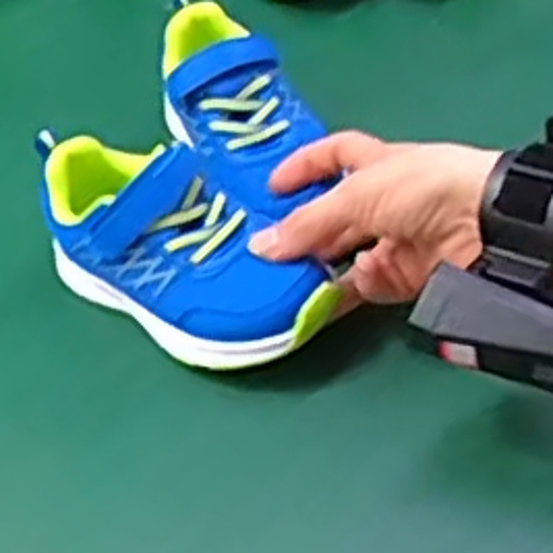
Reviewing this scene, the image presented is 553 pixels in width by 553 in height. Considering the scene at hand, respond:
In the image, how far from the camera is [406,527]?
48.0 centimetres

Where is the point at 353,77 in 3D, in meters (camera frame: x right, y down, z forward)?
(0.050, -0.129, 0.776)

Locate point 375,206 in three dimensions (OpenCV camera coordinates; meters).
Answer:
(0.042, -0.030, 0.503)

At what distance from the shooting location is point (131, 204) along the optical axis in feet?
1.813

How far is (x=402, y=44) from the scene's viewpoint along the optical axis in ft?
2.486

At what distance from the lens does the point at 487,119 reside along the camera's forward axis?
0.768 m

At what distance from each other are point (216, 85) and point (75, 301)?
0.130 m

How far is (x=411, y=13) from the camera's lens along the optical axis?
74.7cm

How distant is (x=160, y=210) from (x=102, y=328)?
0.224 ft

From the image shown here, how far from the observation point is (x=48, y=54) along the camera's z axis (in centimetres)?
75.1

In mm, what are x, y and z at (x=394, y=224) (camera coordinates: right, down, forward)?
(50, -22, 502)

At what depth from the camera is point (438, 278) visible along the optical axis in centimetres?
47.5

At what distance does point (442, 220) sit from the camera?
492 millimetres

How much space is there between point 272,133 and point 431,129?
208mm

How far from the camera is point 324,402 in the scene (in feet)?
1.733

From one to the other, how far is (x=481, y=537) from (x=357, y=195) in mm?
151

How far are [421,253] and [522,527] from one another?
131 millimetres
